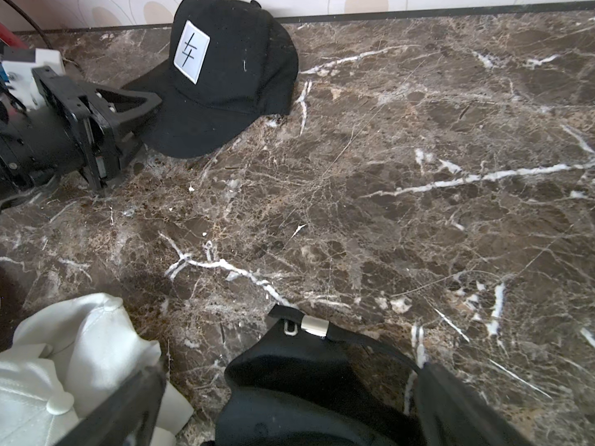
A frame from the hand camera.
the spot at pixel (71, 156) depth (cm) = 25
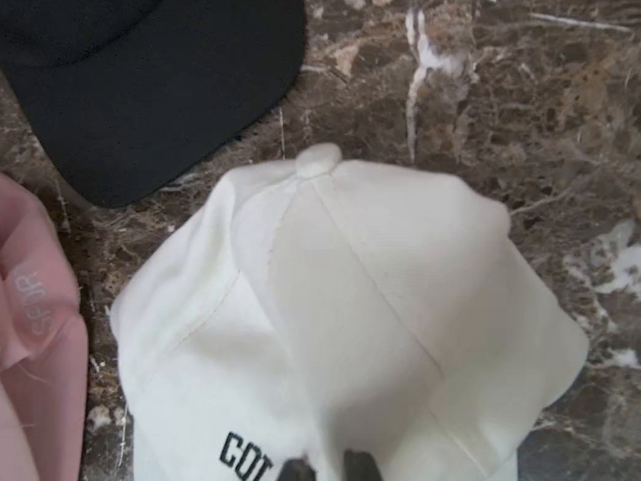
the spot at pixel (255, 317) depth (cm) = 14
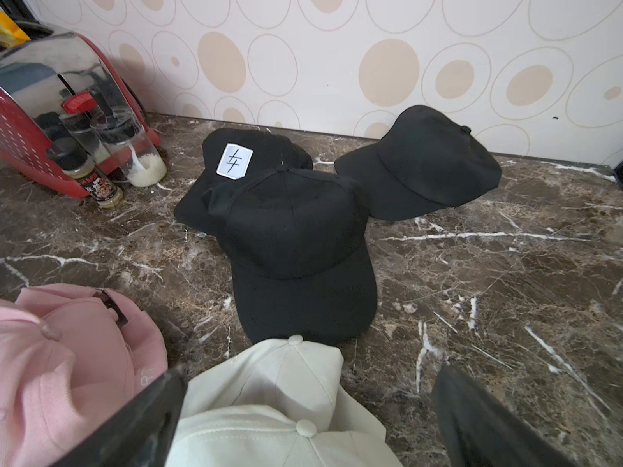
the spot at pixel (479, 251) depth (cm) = 35
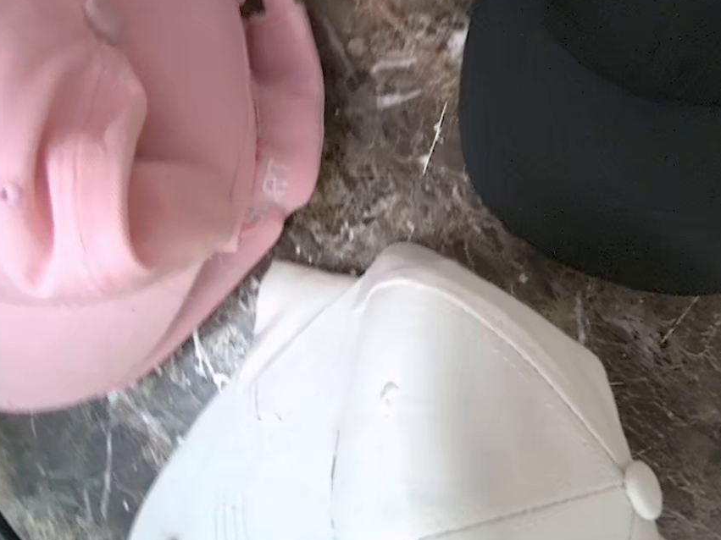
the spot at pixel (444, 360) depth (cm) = 16
